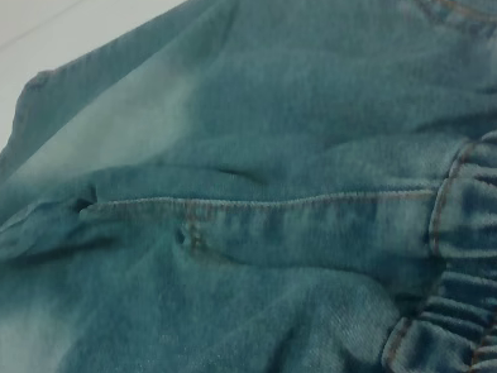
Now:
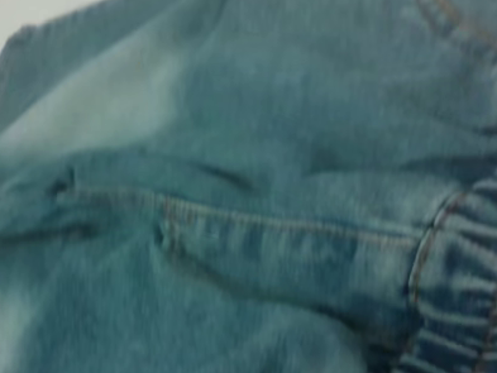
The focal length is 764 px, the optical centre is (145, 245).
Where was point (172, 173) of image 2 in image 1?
[189, 179]
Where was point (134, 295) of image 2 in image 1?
[158, 291]
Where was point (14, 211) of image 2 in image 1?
[39, 230]
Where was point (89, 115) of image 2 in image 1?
[107, 138]
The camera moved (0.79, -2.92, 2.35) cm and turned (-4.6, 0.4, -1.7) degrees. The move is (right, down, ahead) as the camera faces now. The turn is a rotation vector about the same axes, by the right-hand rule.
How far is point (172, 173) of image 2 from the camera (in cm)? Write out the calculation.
Match in image 1: (189, 179)
Lens distortion: small
Without the rotation = (189, 179) rotated by (4.6, -0.4, 1.7) degrees = (187, 118)
Shift in y = 118 - 173 = -55 px
Pixels from centre = 118 - 245 = -127 px
Depth = (focal length * move down - pixels from centre * move ahead) / shift = (764 * (-2.92) - (-127) * 2.35) / (-55) = (-2230.88 - (-298.45)) / (-55) = -1932.43 / (-55) = 35.1 cm
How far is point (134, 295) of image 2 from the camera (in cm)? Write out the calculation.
Match in image 1: (158, 291)
Lens distortion: small
Without the rotation = (158, 291) rotated by (4.6, -0.4, 1.7) degrees = (152, 230)
Shift in y = 230 - 295 = -65 px
Pixels from centre = 230 - 245 = -15 px
Depth = (focal length * move down - pixels from centre * move ahead) / shift = (764 * (-2.92) - (-15) * 2.35) / (-65) = (-2230.88 - (-35.25)) / (-65) = -2195.63 / (-65) = 33.8 cm
